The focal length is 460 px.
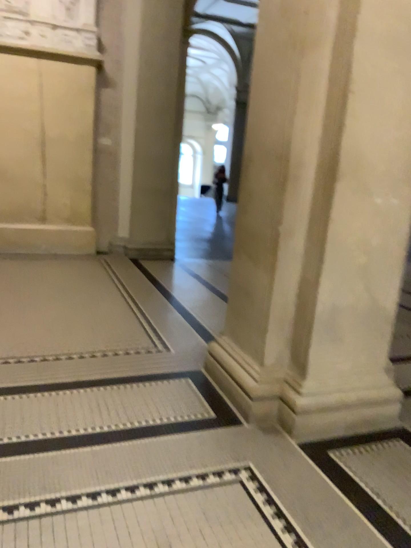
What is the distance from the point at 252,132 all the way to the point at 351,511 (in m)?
2.05

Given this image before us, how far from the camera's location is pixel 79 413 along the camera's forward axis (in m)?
2.52

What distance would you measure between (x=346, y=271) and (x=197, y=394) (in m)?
1.17

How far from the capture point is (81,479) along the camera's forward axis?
6.57 ft

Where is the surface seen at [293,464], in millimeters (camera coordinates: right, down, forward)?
(420, 930, 2234)

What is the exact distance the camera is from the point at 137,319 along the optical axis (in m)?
4.12

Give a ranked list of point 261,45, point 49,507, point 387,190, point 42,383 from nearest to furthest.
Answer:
point 49,507 → point 387,190 → point 261,45 → point 42,383

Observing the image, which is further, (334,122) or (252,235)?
(252,235)

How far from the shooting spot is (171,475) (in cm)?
207

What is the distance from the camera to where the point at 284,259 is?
2490 mm

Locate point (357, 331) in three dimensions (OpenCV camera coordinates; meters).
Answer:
(0.84, 0.33, 2.56)

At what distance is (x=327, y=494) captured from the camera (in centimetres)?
205

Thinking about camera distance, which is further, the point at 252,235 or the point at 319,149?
the point at 252,235

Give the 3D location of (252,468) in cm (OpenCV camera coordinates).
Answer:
(22, 92, 217)

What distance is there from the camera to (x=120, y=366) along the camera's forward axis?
3.14 metres

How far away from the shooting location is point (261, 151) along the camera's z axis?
8.65ft

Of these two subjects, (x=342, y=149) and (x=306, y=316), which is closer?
(x=342, y=149)

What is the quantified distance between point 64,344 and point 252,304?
1.57 meters

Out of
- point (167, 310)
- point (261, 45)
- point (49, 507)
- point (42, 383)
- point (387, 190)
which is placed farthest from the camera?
point (167, 310)

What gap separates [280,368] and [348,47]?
171 centimetres

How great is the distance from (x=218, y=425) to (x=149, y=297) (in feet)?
7.84

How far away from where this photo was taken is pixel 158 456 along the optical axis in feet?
7.22

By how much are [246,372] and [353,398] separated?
2.01 feet
